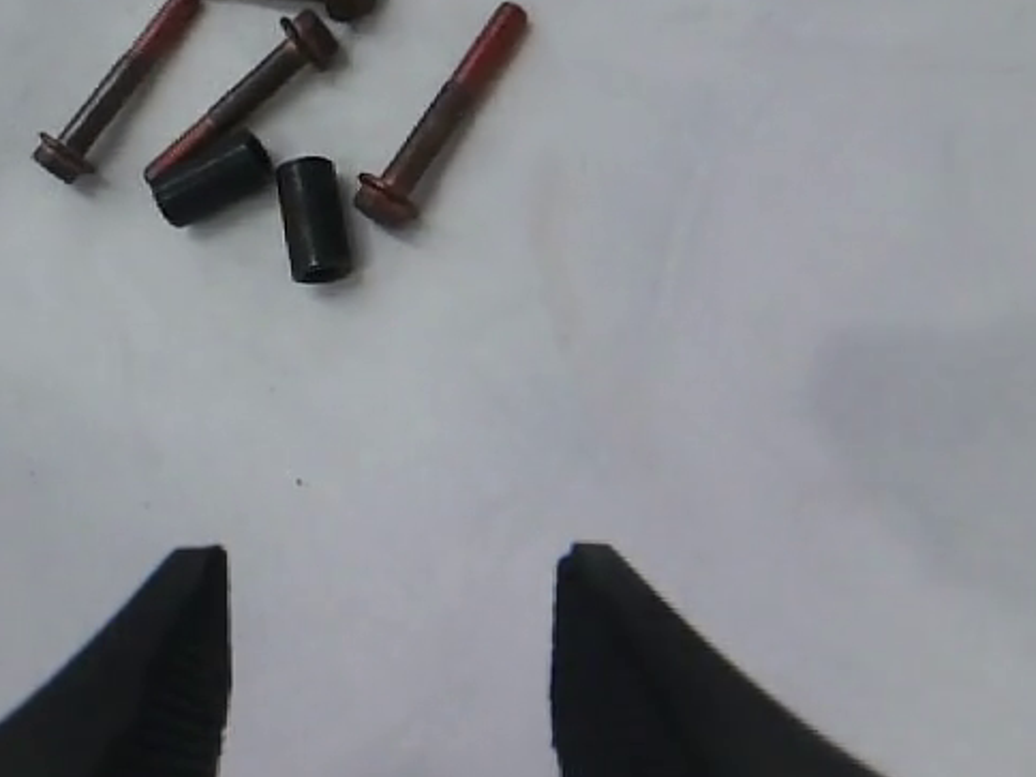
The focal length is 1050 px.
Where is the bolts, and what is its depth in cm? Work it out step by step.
Location: (437, 116)
Opposite edges: (373, 218), (505, 3)
Size in the image = √((505 - 373)² + (218 - 3)²) = 252 px
Physical size ≈ 7.2 cm
Distance = focal length · physical size / size in the image = 1050 · 7.2 / 252 = 30.0 cm
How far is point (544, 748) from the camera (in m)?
0.262
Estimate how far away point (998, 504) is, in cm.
24.0
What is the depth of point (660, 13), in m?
0.290
